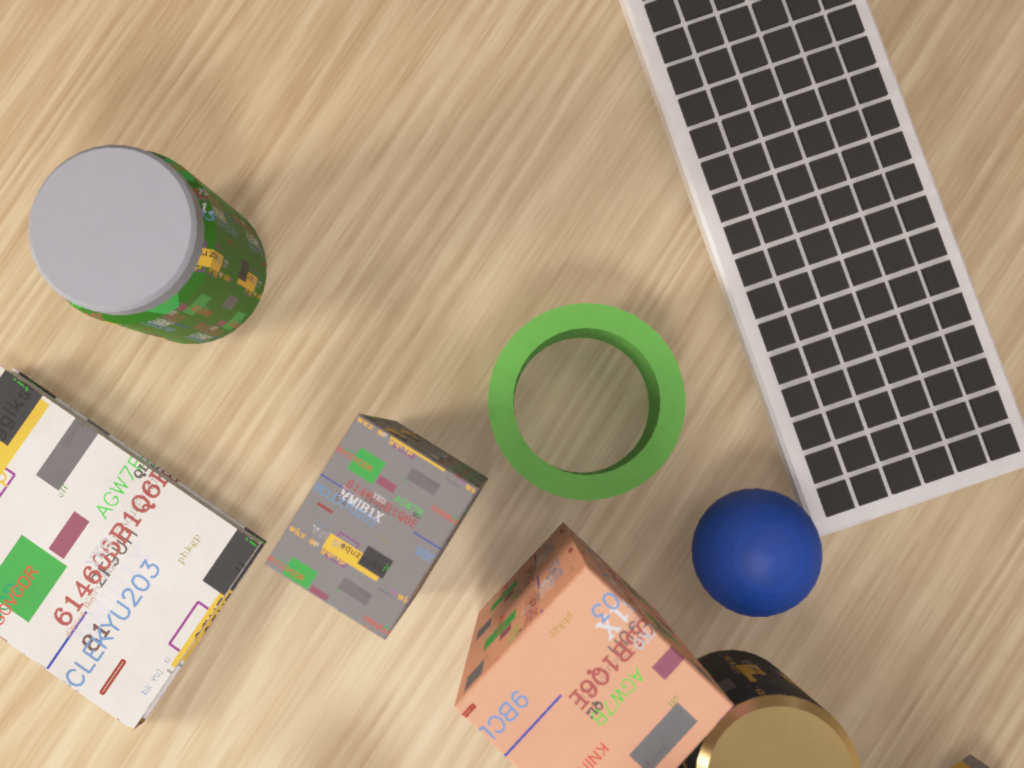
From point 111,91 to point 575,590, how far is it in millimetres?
416

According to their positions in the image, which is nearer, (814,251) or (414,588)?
(414,588)

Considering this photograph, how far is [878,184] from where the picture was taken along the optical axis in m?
0.56

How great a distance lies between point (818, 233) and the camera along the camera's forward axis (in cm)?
56.0

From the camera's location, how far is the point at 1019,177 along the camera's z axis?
0.58 metres

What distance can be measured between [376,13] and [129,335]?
233mm

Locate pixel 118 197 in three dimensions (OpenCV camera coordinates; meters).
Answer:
(-0.178, -0.084, 0.459)

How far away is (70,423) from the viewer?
557 mm

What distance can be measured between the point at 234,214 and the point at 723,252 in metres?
0.26

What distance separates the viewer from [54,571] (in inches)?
21.74

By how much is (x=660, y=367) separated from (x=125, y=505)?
0.30 meters

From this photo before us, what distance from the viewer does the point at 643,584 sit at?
56.6 centimetres

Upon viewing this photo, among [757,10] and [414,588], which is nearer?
[414,588]

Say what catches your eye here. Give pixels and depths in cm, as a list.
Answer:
- box [583,670]: 36.0 cm

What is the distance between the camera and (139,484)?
55.5cm

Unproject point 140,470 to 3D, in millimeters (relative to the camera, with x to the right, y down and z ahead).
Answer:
(-203, 47, 555)

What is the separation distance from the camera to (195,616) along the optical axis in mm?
550

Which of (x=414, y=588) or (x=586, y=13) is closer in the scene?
(x=414, y=588)
